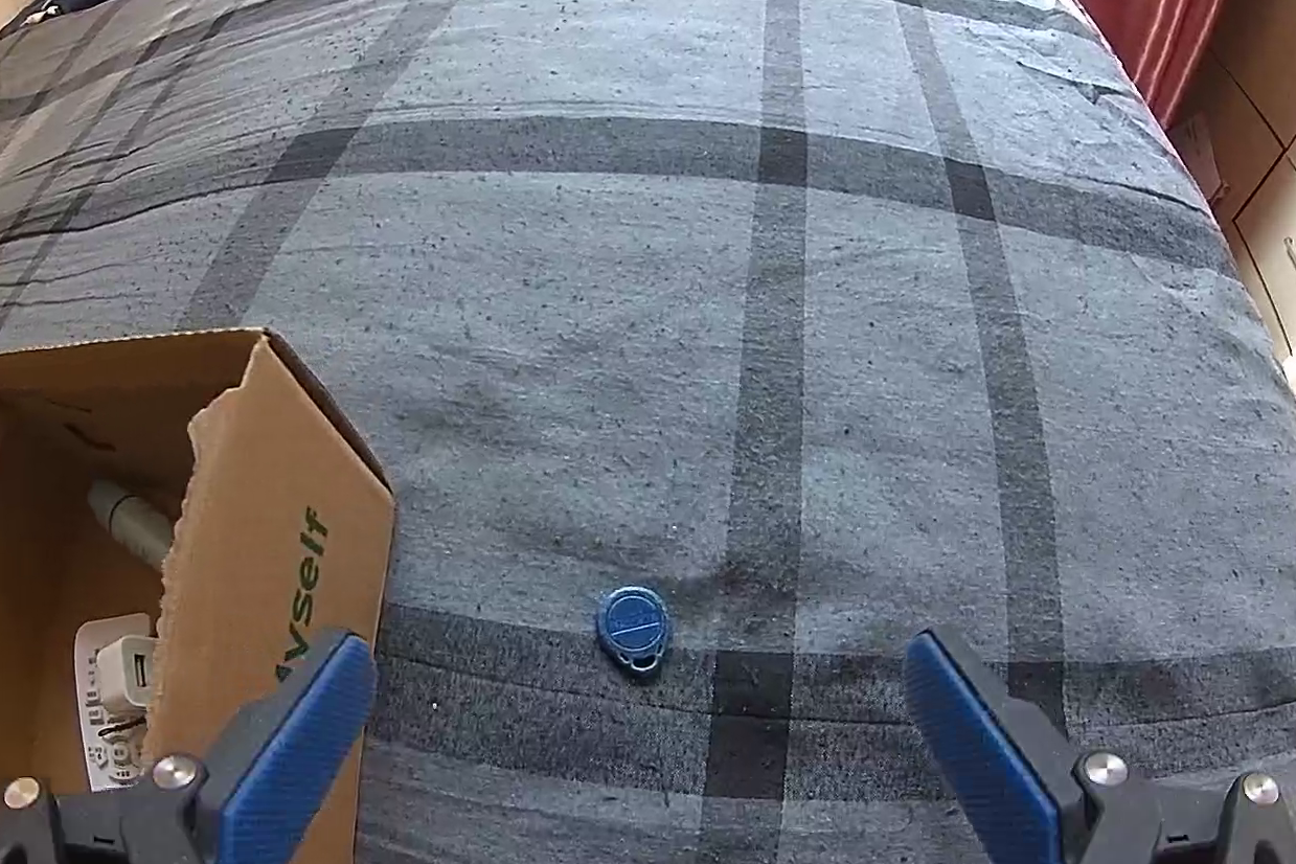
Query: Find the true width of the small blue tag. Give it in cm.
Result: The span of the small blue tag from edge to edge is 2.8 centimetres.
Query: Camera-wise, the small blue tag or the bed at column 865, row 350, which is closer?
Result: Comparing the small blue tag and the bed, the smaller distance from the camera belongs to the small blue tag.
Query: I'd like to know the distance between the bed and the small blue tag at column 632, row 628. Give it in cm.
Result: The actual distance between the bed and the small blue tag is close to 16.1 centimetres.
